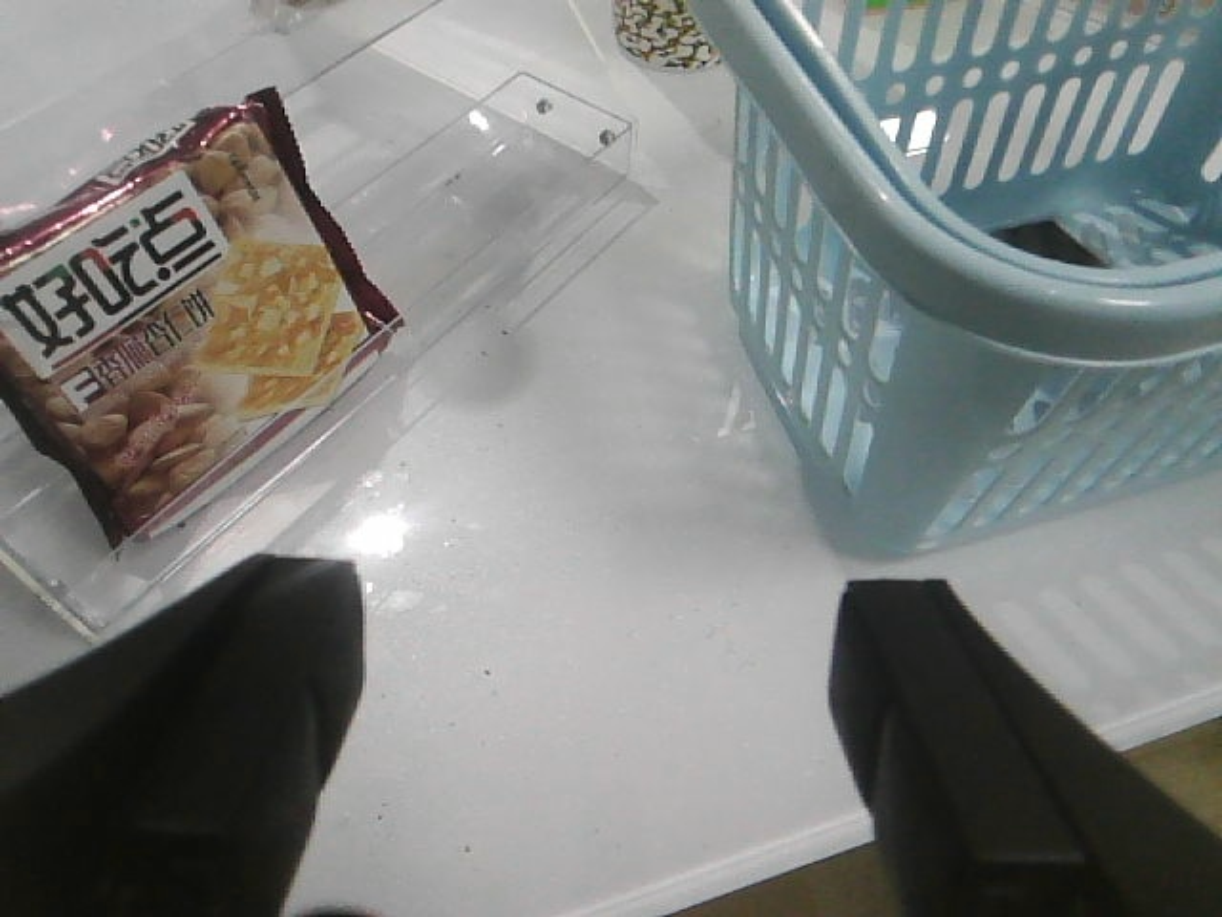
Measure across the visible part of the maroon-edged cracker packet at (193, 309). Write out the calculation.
Real size: about 13.6 cm
Opposite edges: (20, 423), (332, 219)
Size in pixels = sqrt((332 - 20)^2 + (423 - 219)^2) = 373 px
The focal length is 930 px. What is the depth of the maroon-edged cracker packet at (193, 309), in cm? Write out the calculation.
Depth = focal length * real size / size in pixels = 930 * 13.6 / 373 = 33.9 cm
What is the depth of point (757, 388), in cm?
42.9
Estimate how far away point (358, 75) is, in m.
0.570
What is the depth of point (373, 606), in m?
0.363
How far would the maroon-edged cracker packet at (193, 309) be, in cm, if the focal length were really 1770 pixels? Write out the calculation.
Depth = focal length * real size / size in pixels = 1770 * 13.6 / 373 = 64.5 cm
